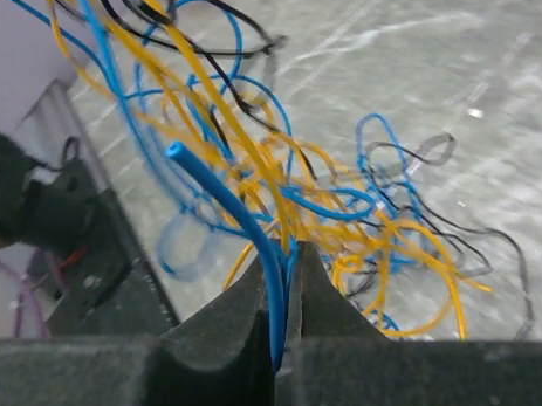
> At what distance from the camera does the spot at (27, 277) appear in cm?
Maybe 57.6 centimetres.
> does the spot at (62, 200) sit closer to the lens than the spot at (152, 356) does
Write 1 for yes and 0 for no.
0
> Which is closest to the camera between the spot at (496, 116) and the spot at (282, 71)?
Looks like the spot at (496, 116).
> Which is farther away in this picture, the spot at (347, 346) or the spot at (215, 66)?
My answer is the spot at (215, 66).
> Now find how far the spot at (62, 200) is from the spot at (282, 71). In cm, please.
It's about 24.6 centimetres.
